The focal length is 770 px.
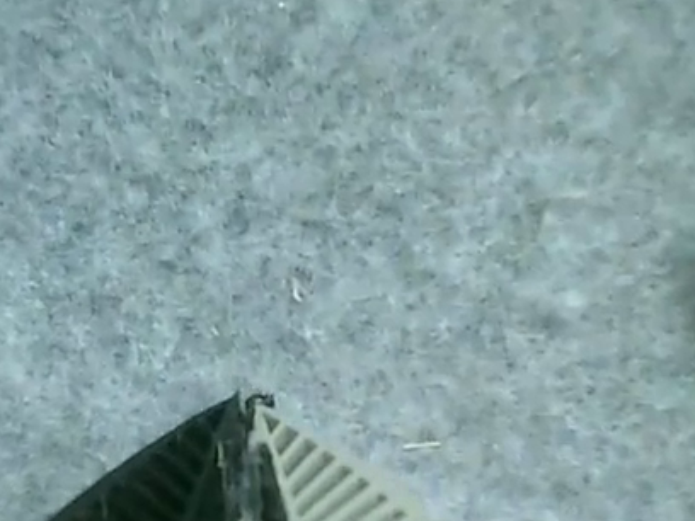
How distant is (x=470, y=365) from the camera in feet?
0.425

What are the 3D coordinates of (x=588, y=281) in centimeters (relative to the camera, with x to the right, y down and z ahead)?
(3.9, 0.4, 12.9)

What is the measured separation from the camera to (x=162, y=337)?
126mm

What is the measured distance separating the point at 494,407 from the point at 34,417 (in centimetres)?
7.9

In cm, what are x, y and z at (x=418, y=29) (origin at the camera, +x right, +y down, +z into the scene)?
(1.1, -3.6, 12.3)

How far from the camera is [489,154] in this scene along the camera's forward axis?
12.5cm

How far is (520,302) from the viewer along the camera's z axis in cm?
12.8

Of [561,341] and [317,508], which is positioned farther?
[561,341]

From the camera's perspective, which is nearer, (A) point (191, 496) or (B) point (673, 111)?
(A) point (191, 496)

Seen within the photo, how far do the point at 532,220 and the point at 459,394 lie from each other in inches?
1.22

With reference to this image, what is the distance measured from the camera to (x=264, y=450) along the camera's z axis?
113 mm

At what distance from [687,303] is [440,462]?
48 millimetres

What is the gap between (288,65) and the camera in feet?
0.405

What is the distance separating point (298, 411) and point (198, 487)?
2.8 centimetres

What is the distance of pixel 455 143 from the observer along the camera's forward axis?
125 millimetres

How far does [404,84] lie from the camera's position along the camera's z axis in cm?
12.4

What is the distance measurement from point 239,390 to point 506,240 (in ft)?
0.165

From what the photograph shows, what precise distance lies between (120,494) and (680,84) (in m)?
0.103

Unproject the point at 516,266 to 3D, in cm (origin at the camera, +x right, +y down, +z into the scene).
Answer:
(2.7, 0.1, 12.8)

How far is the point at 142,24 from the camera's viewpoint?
12.3 cm
